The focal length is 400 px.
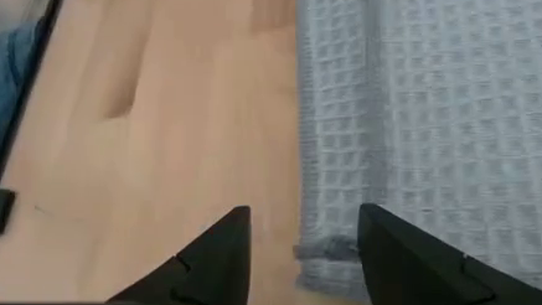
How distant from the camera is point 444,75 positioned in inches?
5.76

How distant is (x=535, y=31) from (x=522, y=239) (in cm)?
7.3

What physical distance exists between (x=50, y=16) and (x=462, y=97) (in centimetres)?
28.4

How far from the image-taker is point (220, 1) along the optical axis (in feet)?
0.706

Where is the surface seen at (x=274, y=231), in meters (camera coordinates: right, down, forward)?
(0.001, 0.029, 0.150)

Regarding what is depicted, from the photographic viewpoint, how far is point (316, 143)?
157 millimetres

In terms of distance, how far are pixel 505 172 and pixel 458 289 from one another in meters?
0.078

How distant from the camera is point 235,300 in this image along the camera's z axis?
81 millimetres

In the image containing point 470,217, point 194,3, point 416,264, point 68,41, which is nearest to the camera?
point 416,264

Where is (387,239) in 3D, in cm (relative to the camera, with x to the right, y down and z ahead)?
(2.5, 1.9, 8.5)

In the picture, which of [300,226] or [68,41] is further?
[68,41]

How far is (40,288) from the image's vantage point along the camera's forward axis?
0.616ft

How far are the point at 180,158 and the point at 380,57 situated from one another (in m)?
0.096

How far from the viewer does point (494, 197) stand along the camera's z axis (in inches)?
4.88

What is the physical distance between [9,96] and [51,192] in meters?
0.508

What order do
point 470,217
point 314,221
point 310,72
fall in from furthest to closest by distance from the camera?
point 310,72
point 314,221
point 470,217

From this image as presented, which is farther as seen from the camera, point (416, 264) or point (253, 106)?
point (253, 106)

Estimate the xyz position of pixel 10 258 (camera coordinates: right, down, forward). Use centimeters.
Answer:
(-13.5, 5.5, 20.5)

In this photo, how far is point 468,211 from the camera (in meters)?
0.126

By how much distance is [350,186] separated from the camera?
0.474 ft

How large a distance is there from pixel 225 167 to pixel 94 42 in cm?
14.4

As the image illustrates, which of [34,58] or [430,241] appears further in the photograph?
[34,58]

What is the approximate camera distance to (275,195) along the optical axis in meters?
0.156
